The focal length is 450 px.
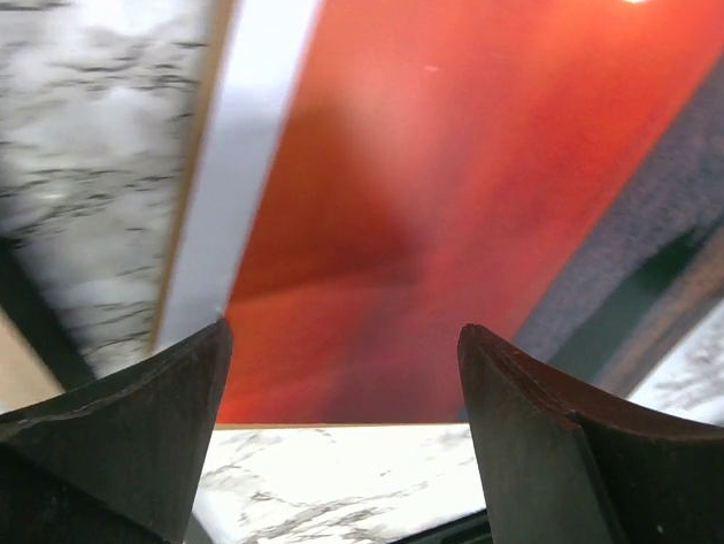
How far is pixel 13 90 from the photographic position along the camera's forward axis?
0.322ft

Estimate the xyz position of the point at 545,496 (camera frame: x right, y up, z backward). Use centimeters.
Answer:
(3.3, -4.0, -7.9)

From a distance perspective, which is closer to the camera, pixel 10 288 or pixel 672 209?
pixel 10 288

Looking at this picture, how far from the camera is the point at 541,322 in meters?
0.208

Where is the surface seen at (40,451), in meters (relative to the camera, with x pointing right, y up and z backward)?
(-0.044, -0.025, -0.061)

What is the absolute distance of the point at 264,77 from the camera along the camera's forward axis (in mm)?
111

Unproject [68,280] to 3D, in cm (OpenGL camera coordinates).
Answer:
(-8.4, -0.2, -12.8)

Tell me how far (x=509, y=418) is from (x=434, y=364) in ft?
0.343

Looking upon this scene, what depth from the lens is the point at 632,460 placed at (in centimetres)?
5.4

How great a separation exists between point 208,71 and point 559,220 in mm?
131

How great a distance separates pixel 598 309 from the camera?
0.215 meters

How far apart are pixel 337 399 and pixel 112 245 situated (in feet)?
0.368

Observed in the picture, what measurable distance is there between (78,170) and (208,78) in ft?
0.131

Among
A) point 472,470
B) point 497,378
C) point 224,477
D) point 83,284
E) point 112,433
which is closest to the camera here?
point 112,433

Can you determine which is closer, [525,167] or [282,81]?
[282,81]

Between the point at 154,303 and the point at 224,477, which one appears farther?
the point at 224,477

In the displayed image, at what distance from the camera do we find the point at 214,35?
4.04 inches

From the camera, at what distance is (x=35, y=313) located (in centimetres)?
12.7

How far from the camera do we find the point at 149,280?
136mm

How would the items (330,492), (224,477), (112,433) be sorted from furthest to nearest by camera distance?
(330,492) → (224,477) → (112,433)

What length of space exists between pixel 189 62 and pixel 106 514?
9.5cm

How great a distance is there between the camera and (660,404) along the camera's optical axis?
12.81 inches
